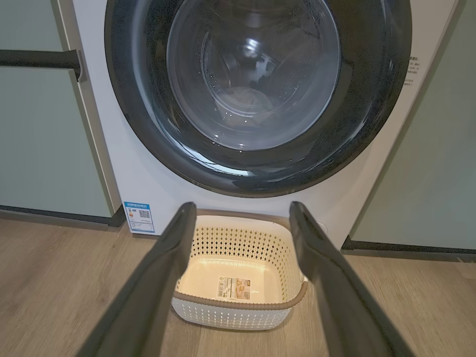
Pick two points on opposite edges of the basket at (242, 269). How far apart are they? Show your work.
True span ≈ 23.3 cm
Opposite edges: (234, 328), (250, 218)
Span in the image = √((250 − 234)² + (328 − 218)²) = 111 px
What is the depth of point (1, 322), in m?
0.493
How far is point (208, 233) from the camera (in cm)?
61.6
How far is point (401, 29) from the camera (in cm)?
32.6
